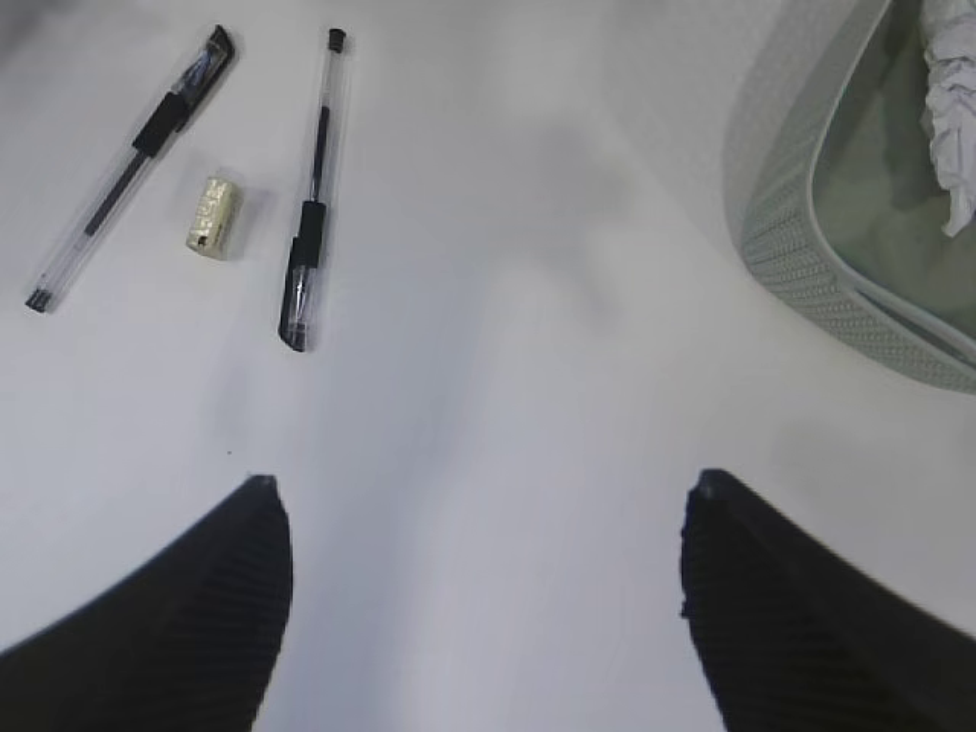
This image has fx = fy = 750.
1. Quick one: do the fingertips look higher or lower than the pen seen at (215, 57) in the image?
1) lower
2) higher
1
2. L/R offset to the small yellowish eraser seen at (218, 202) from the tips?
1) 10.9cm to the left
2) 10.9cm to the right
1
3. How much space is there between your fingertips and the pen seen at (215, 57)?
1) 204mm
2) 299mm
2
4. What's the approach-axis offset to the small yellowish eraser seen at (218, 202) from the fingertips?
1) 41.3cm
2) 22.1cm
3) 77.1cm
2
